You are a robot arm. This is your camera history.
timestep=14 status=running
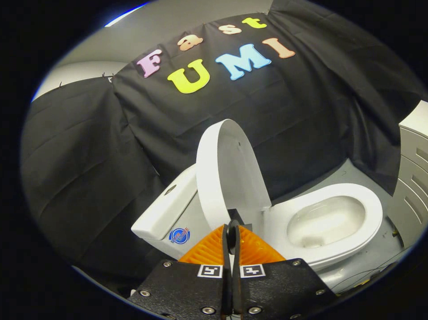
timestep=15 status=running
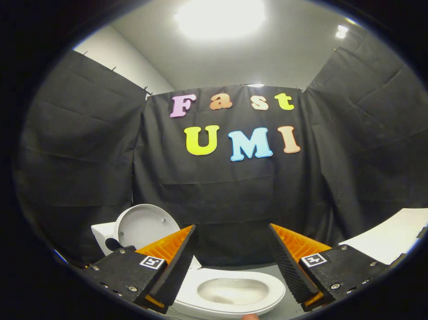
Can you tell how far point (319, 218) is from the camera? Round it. 92 cm.
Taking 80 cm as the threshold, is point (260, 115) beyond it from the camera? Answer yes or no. Yes.
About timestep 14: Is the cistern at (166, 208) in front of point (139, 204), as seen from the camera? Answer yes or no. Yes.
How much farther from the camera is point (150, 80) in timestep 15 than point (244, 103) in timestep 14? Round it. 95 cm.
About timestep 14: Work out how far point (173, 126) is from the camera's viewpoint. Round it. 108 cm.
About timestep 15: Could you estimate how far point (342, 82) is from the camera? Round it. 68 cm.
